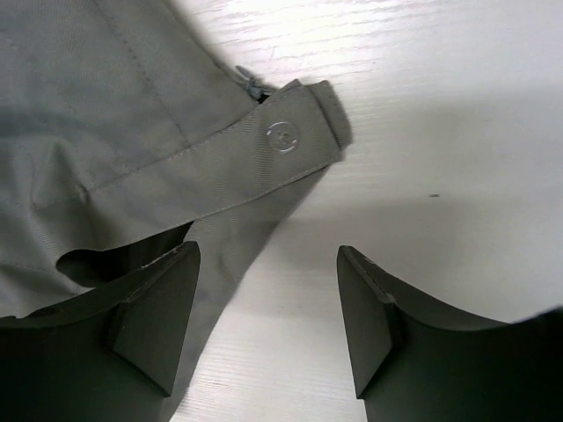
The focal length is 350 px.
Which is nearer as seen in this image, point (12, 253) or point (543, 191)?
point (543, 191)

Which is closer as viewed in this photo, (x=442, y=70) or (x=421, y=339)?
(x=421, y=339)

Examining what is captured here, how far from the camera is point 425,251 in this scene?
17.7 centimetres

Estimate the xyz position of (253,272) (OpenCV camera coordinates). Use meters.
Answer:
(-0.017, 0.035, 0.215)

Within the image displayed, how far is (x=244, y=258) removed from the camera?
21.2 centimetres

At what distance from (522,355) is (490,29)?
0.463 ft

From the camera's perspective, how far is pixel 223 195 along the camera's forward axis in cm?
19.1

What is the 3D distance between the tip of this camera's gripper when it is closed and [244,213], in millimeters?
53

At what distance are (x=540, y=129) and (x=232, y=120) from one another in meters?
0.136

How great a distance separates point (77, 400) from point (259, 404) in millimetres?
224

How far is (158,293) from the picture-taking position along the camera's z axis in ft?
0.337

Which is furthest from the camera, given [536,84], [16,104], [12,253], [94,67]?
[12,253]

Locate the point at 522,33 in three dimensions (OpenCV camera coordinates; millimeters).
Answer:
(93, -71, 132)

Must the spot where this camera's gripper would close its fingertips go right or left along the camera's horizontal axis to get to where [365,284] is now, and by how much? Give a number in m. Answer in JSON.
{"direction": "right", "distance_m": 0.031}

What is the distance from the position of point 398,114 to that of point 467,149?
3.4 cm

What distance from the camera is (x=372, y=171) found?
0.170m

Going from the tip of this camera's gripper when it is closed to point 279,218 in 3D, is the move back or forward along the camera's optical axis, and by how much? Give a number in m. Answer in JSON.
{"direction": "forward", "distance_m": 0.045}

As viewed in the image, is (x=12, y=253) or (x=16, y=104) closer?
(x=16, y=104)

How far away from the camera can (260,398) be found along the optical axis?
25.8 cm

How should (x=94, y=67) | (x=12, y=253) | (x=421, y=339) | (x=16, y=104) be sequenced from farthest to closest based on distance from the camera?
1. (x=12, y=253)
2. (x=16, y=104)
3. (x=94, y=67)
4. (x=421, y=339)

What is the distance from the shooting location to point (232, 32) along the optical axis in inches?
6.46

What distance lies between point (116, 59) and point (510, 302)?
22.7 cm

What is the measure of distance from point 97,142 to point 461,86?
18.8cm

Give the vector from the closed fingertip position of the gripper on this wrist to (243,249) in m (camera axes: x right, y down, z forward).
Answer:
(-0.017, 0.003, 0.059)

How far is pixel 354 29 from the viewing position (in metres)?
0.149

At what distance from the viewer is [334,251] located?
0.632 ft

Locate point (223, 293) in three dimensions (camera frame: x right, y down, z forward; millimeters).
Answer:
(-38, 51, 228)
